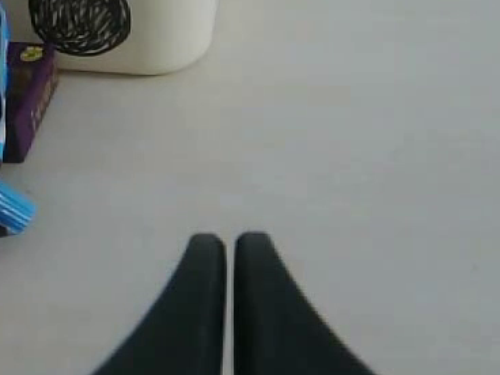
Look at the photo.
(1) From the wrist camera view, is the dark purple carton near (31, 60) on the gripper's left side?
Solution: yes
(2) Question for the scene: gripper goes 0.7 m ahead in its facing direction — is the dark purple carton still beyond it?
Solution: no
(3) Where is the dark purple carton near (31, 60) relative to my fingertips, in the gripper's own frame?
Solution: left by 0.129 m, down by 0.054 m, forward by 0.313 m
